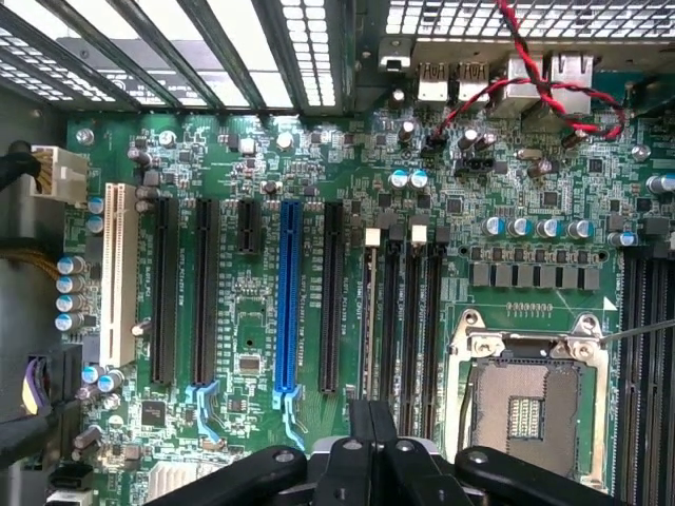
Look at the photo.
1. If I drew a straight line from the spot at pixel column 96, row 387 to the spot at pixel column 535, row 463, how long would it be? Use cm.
I'd say 21.6 centimeters.
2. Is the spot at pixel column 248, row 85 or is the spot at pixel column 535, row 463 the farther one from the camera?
The spot at pixel column 535, row 463 is more distant.
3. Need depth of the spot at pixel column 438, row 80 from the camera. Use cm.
Close to 18.5 centimeters.
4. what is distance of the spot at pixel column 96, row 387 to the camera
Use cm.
Looks like 20.1 centimeters.
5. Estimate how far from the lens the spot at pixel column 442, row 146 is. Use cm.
Depth: 18.8 centimeters.
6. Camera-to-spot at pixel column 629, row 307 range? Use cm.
Looks like 19.2 centimeters.
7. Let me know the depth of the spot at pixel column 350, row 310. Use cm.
About 20.2 centimeters.
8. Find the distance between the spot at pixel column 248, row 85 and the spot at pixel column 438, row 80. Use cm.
Estimated: 8.3 centimeters.
